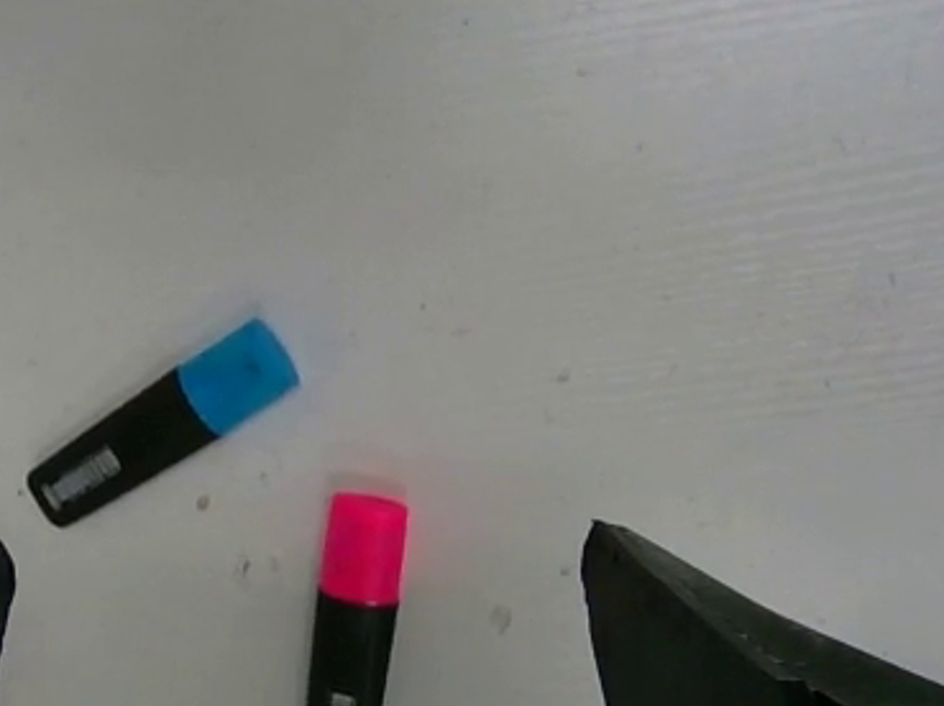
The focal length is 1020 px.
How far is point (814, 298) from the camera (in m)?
0.294
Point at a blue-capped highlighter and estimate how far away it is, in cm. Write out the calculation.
Location: (236, 377)
Endpoints: (141, 396), (182, 458)
Span in pixels = √((182 − 141)² + (458 − 396)²) = 74 px
Actual span ≈ 2.4 cm
Depth = focal length × actual span / span in pixels = 1020 × 2.4 / 74 = 33.1 cm
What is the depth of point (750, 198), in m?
0.293
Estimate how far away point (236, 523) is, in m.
0.351
